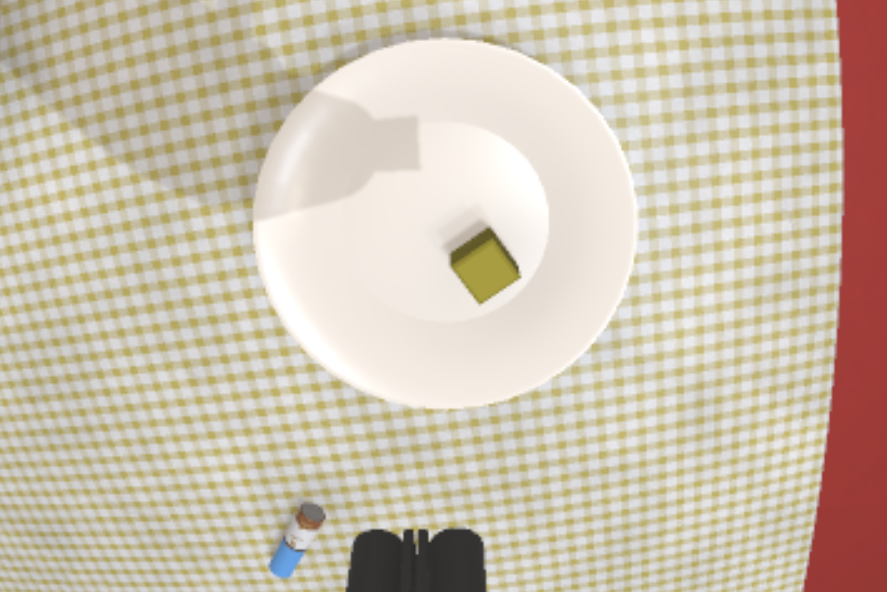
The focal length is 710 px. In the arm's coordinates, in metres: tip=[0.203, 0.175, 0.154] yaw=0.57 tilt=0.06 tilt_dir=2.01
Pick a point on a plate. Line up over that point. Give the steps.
Plate: at (427, 191)
Where the gripper would land: (435, 229)
Offset right in the image ≈ -0.004 m
Offset up in the image ≈ 0.017 m
Image right, in the arm's axes = (cos(yaw), sin(yaw)) = (cos(0.57), sin(0.57)) = (0.842, 0.540)
Image up, in the arm's axes = (-sin(yaw), cos(yaw)) = (-0.540, 0.842)
Move = offset right × image right + offset up × image up = -0.004 × (0.842, 0.540) + 0.017 × (-0.540, 0.842) = (-0.013, 0.012) m
Target = tip + move = (0.203, 0.175) + (-0.013, 0.012) = (0.190, 0.187) m
Length of the move = √((-0.013)² + 0.012²) = 0.018 m
Lined up to begin with (within 0.02 m)? 0.018 < 0.02, so yes
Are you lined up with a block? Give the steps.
Block: at (484, 264)
Where the gripper would land: (435, 229)
Offset right in the image ≈ 0.020 m
Offset up in the image ≈ -0.010 m
Image right, in the arm's axes = (cos(yaw), sin(yaw)) = (cos(0.57), sin(0.57)) = (0.842, 0.540)
Image up, in the arm's axes = (-sin(yaw), cos(yaw)) = (-0.540, 0.842)
Move = offset right × image right + offset up × image up = 0.020 × (0.842, 0.540) + (-0.010) × (-0.540, 0.842) = (0.022, 0.002) m
Target = tip + move = (0.203, 0.175) + (0.022, 0.002) = (0.225, 0.177) m
Length of the move = √(0.022² + 0.002²) = 0.022 m
Lined up (within 0.02 m)? 0.022 ≥ 0.02, so no
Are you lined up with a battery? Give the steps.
Battery: at (296, 540)
Where the gripper would land: (435, 229)
Offset right in the image ≈ -0.084 m
Offset up in the image ≈ -0.162 m
Image right, in the arm's axes = (cos(yaw), sin(yaw)) = (cos(0.57), sin(0.57)) = (0.842, 0.540)
Image up, in the arm's axes = (-sin(yaw), cos(yaw)) = (-0.540, 0.842)
Move = offset right × image right + offset up × image up = -0.084 × (0.842, 0.540) + (-0.162) × (-0.540, 0.842) = (0.017, -0.182) m
Target = tip + move = (0.203, 0.175) + (0.017, -0.182) = (0.220, -0.007) m
Length of the move = √(0.017² + (-0.182)²) = 0.183 m
Lined up (within 0.02 m)? 0.183 ≥ 0.02, so no
